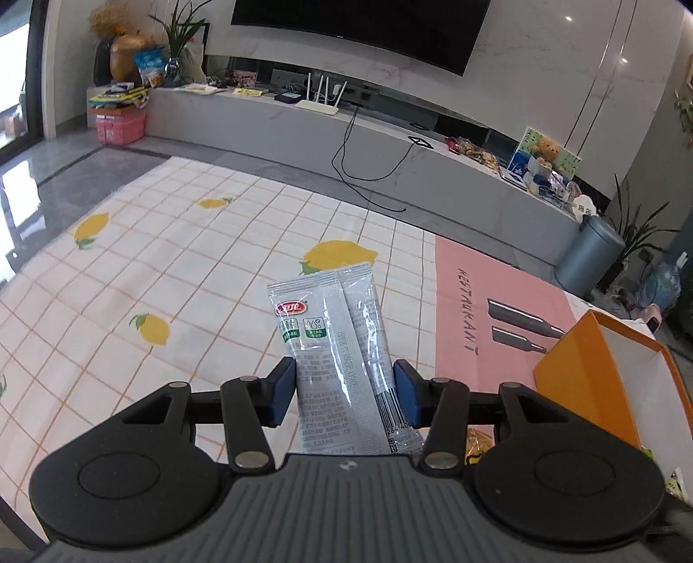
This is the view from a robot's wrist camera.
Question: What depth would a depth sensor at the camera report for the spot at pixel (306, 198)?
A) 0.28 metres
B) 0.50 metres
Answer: B)

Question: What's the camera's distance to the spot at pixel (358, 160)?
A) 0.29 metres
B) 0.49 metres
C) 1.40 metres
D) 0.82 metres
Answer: C)

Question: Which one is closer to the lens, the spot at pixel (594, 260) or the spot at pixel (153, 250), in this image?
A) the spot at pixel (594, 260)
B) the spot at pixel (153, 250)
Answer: B)

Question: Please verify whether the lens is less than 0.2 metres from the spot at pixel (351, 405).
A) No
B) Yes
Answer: B)

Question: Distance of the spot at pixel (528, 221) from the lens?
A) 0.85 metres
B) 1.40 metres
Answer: B)

